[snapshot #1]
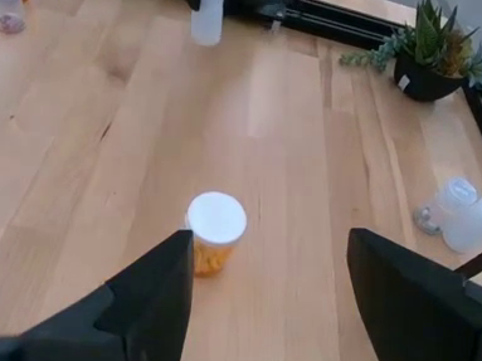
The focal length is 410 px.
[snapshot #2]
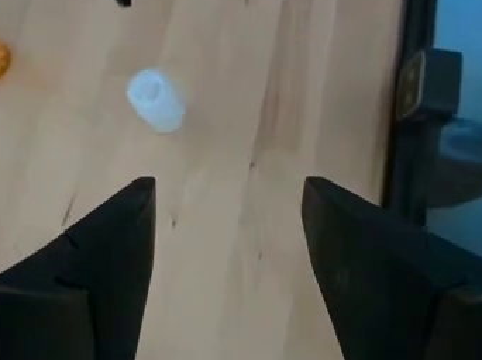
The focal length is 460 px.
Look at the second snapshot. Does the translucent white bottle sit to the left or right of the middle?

left

